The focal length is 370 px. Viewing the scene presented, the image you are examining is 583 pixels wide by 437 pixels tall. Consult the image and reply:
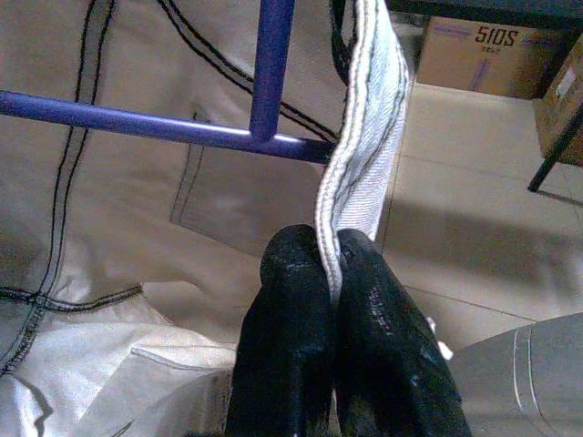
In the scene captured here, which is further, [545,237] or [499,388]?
[545,237]

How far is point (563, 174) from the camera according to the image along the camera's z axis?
3.261ft

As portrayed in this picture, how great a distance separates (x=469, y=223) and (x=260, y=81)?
0.93 metres

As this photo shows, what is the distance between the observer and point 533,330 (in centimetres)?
31.0

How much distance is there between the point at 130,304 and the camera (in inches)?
9.55

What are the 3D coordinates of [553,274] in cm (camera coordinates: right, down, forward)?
(60.2, 12.5, 86.0)

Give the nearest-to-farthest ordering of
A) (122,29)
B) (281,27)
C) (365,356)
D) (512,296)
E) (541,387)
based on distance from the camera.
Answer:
(365,356) → (281,27) → (122,29) → (541,387) → (512,296)

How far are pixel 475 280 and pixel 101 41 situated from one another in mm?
892

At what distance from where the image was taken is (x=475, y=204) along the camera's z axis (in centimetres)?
94.9

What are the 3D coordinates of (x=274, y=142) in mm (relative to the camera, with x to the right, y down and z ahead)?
(-6, -24, 116)

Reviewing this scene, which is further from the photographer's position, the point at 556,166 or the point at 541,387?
the point at 556,166

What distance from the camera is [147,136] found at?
118mm

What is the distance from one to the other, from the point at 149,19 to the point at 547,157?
107.4cm

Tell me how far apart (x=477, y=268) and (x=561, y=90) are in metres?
0.53

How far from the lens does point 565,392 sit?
26.9 cm

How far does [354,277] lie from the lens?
70 mm

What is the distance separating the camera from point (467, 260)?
875mm

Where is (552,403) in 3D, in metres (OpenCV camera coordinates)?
(0.192, 0.137, 0.277)

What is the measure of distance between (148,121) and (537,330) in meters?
0.34

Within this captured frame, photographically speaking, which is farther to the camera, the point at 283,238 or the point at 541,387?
the point at 541,387

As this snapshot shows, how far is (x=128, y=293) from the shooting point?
0.792 ft

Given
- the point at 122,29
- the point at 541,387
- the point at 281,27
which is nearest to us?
the point at 281,27
